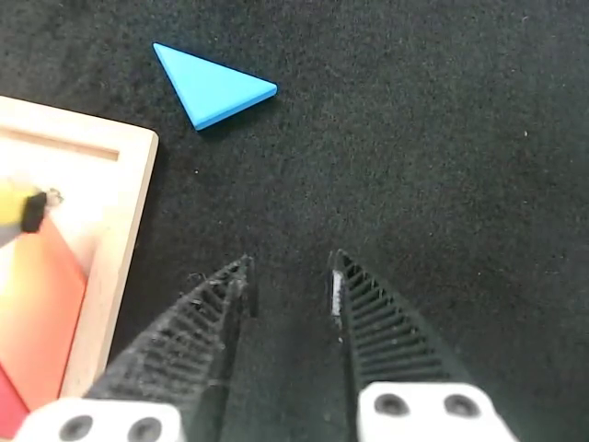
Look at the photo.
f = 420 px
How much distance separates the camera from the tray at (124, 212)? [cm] 15.1 centimeters
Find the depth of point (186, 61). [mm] 154 millimeters
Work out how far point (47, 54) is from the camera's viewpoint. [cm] 15.7 centimeters
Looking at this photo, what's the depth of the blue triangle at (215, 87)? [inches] 6.1 inches
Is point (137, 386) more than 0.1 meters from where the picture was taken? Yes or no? no
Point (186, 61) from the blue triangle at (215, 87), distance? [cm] 1.4 centimeters
